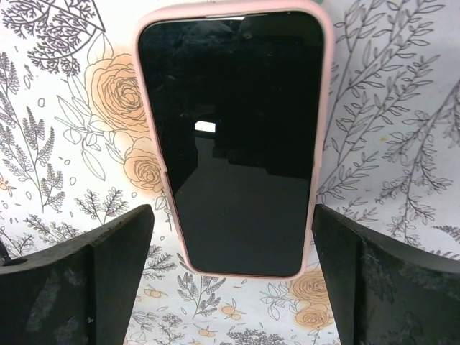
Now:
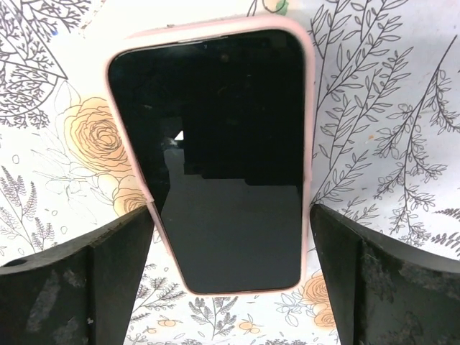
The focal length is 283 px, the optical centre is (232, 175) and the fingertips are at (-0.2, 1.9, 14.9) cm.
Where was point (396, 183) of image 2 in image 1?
[399, 190]
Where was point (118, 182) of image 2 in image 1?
[133, 142]
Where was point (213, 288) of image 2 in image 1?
[215, 268]
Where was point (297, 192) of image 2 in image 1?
[307, 181]
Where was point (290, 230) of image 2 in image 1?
[296, 217]
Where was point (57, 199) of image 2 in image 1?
[72, 149]
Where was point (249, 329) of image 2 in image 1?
[230, 314]
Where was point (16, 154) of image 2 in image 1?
[42, 98]
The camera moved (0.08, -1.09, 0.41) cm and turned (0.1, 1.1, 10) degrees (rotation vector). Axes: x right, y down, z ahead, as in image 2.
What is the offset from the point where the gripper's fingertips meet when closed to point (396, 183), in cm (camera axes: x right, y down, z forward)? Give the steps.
Match in image 1: (399, 190)
Lens distortion: small
Corrected for the turn = (399, 190) rotated by (-0.1, -1.1, -10) degrees = (392, 162)
Disparity in y = 162 - 183 = -21 px
Pixels from centre = 162 - 175 = -13 px
Depth = (focal length * move down - pixels from centre * move ahead) / disparity = (283 * (-1.09) - (-13) * 0.41) / (-21) = (-308.47 - (-5.33)) / (-21) = -303.14 / (-21) = 14.4 cm
Right of the camera = (x - centre x) * depth / focal length = (396 - 232) * 14.4 / 283 = 8.3 cm
Down from the camera = (y - centre y) * depth / focal length = (183 - 175) * 14.4 / 283 = 0.4 cm
From the fingertips = (right, down, depth) - fingertips = (8.3, 0.4, 14.4) - (-0.2, 1.9, 14.9) = (8.5, -1.5, -0.5) cm
Would the fingertips close on that exact spot? no
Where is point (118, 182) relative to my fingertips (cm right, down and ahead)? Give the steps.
Match in image 1: (133, 142)
Lens distortion: small
Corrected for the turn = (133, 142) rotated by (-0.1, -1.1, -10) degrees = (123, 161)
Disparity in y = 161 - 182 = -21 px
Pixels from centre = 161 - 175 = -14 px
Depth = (focal length * move down - pixels from centre * move ahead) / disparity = (283 * (-1.09) - (-14) * 0.41) / (-21) = (-308.47 - (-5.74)) / (-21) = -302.73 / (-21) = 14.4 cm
Right of the camera = (x - centre x) * depth / focal length = (118 - 232) * 14.4 / 283 = -5.8 cm
Down from the camera = (y - centre y) * depth / focal length = (182 - 175) * 14.4 / 283 = 0.4 cm
From the fingertips = (right, down, depth) - fingertips = (-5.8, 0.4, 14.4) - (-0.2, 1.9, 14.9) = (-5.6, -1.5, -0.5) cm
Would the fingertips close on that exact spot? no
